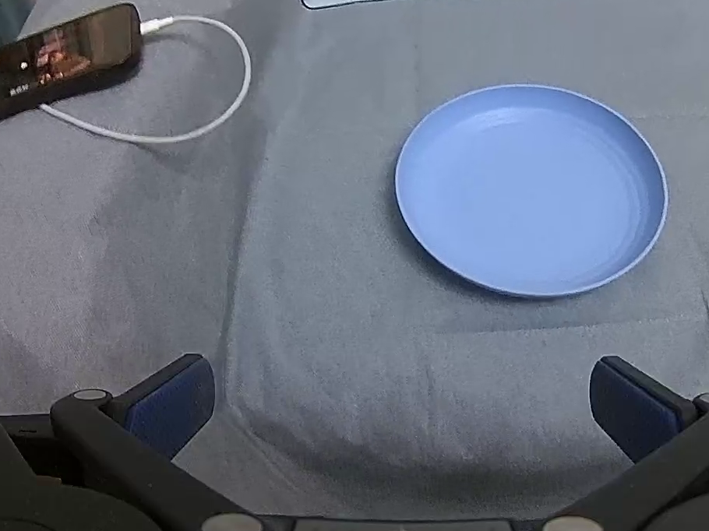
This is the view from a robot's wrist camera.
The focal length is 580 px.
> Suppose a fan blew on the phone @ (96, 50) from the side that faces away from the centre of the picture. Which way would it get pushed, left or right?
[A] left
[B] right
B
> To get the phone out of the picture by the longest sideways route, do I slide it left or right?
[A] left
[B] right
B
